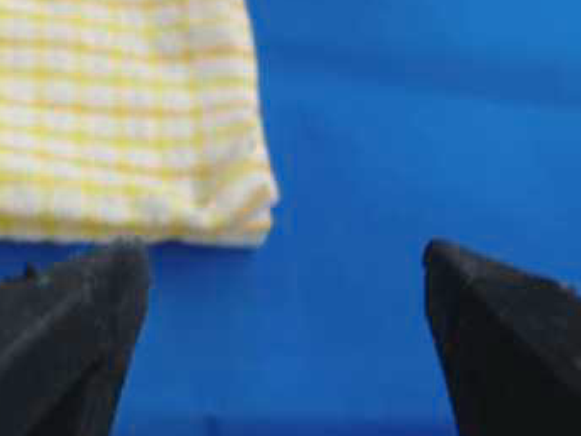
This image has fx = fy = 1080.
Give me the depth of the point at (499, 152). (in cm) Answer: 42.1cm
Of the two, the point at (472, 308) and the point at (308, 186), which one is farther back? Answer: the point at (308, 186)
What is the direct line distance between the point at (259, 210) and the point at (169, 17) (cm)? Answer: 9.2cm
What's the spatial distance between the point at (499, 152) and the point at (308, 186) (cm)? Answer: 8.5cm
